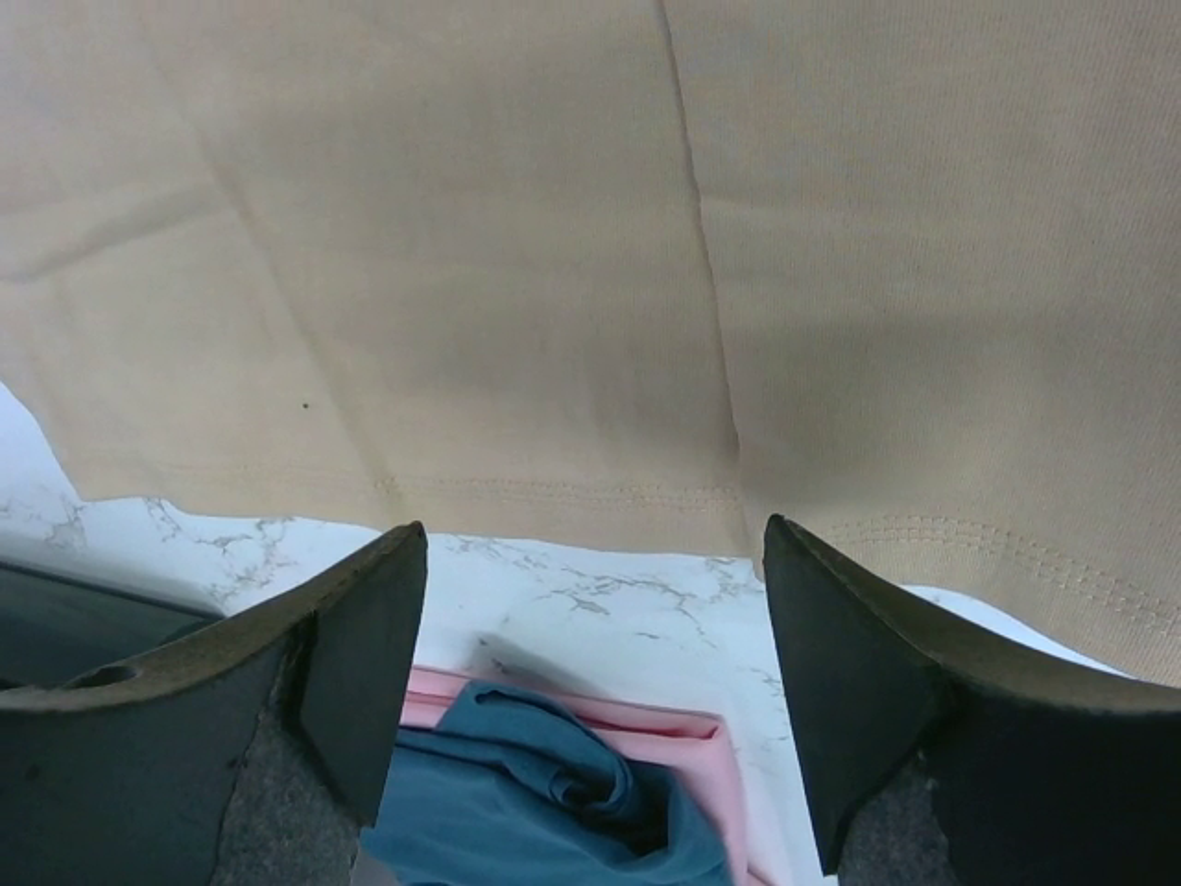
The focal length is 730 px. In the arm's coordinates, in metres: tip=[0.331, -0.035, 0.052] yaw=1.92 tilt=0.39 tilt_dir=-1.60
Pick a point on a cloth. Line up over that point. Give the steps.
Cloth: pixel (506, 794)
Where the gripper would land: (652, 417)
Gap right in the picture ≈ -0.039 m
Gap up in the picture ≈ -0.168 m
Picture right, in the arm's axes = (cos(yaw), sin(yaw)) = (cos(1.92), sin(1.92)) = (-0.342, 0.940)
Picture up, in the arm's axes = (-sin(yaw), cos(yaw)) = (-0.940, -0.342)
Move = gap right × picture right + gap up × picture up = -0.039 × (-0.342, 0.940) + (-0.168) × (-0.940, -0.342) = (0.171, 0.021) m
New position = tip + move = (0.331, -0.035) + (0.171, 0.021) = (0.502, -0.014) m
Length of the move = √(0.171² + 0.021²) = 0.172 m
Lined up already (within 0.02 m)? 0.172 ≥ 0.02, so no
